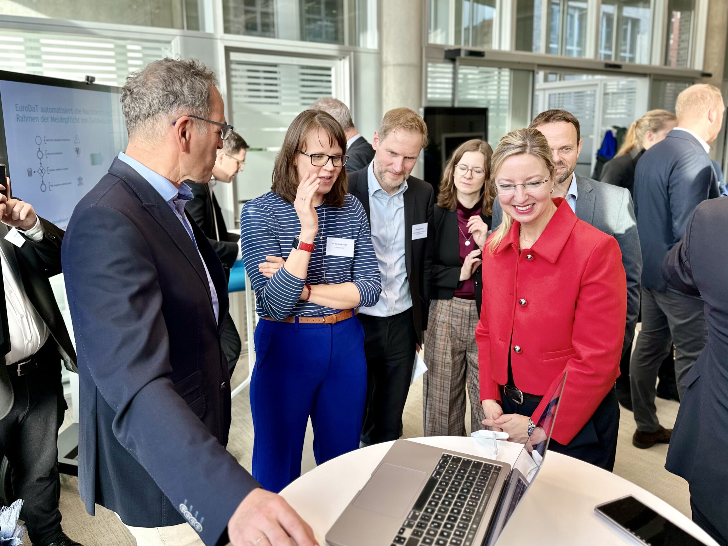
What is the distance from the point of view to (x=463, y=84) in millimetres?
6219

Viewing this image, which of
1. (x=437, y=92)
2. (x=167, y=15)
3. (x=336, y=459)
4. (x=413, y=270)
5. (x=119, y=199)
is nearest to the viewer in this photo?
(x=119, y=199)

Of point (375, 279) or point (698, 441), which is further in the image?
point (375, 279)

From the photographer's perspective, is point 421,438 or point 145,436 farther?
point 421,438

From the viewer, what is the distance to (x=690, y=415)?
148 cm

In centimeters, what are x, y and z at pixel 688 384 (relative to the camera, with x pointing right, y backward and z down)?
(88, -149, 30)

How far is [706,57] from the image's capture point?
8.63 metres

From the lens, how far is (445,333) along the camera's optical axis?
8.77 ft

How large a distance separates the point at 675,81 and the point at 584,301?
857 cm

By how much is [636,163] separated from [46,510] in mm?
3810

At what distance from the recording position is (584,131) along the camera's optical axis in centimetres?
882

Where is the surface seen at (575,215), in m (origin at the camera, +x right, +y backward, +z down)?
(0.65, -1.69, -0.18)

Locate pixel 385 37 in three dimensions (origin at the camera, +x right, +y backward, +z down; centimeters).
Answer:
(21, -539, -231)

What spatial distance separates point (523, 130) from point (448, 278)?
1016 millimetres

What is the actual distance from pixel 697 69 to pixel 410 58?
573 cm

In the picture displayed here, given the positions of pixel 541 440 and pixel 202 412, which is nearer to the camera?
pixel 541 440

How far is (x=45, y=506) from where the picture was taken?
84.7 inches

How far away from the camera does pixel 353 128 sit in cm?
366

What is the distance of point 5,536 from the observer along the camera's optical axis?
0.84m

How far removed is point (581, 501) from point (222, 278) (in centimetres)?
102

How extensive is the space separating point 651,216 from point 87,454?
3.03 m

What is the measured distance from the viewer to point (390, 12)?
5316 mm

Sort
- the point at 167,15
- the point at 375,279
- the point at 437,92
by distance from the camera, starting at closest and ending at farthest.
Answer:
the point at 375,279 → the point at 167,15 → the point at 437,92
